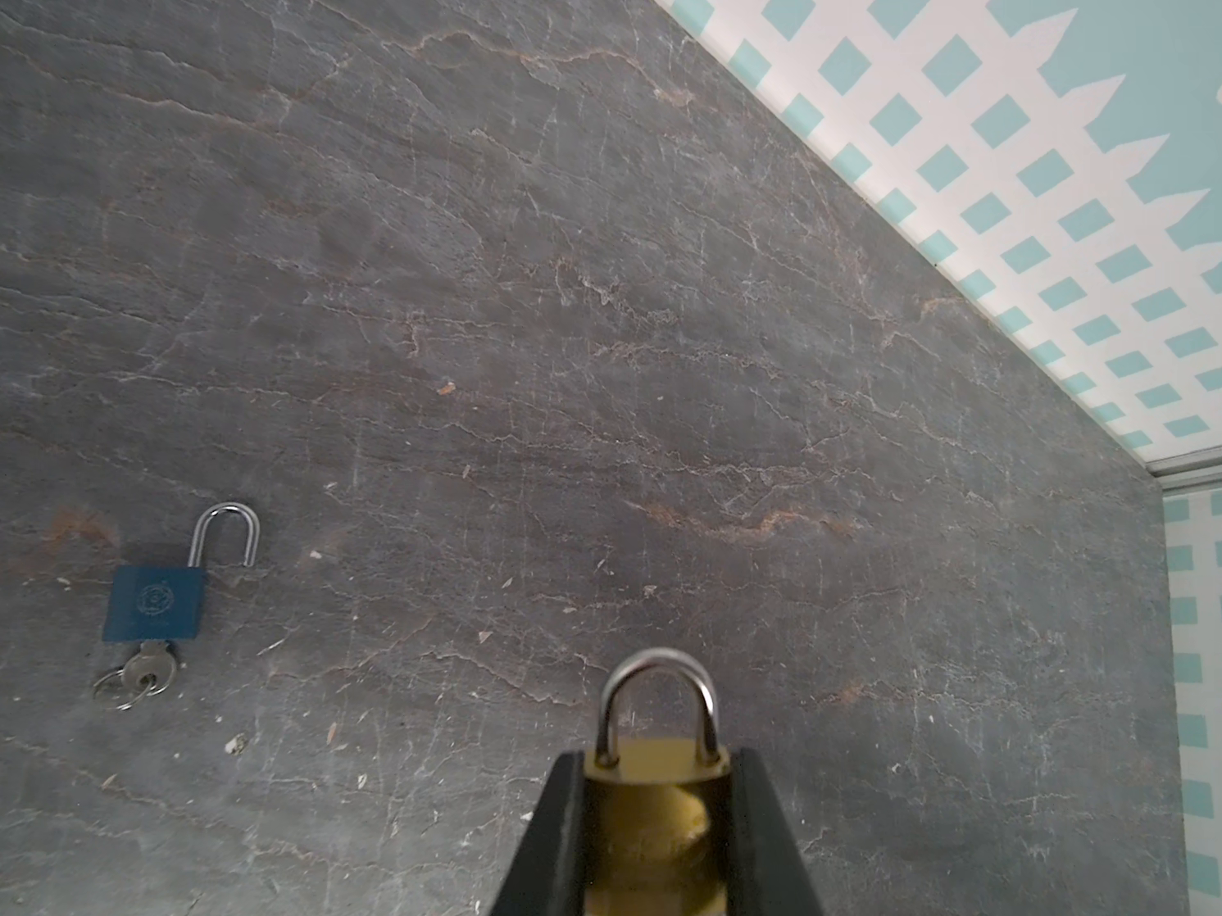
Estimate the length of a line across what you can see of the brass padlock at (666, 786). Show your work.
Actual size ≈ 2.1 cm
Opposite edges: (586, 786), (729, 786)
Size in pixels = 729 − 586 = 143 px
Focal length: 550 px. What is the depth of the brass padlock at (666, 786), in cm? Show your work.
Depth = focal length × actual size ÷ size in pixels = 550 × 2.1 ÷ 143 = 8.1 cm
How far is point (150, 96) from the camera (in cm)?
23.7
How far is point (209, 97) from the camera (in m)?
0.248
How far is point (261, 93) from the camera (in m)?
0.259
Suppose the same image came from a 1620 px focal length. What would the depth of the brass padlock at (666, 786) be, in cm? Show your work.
Depth = focal length × actual size ÷ size in pixels = 1620 × 2.1 ÷ 143 = 23.8 cm
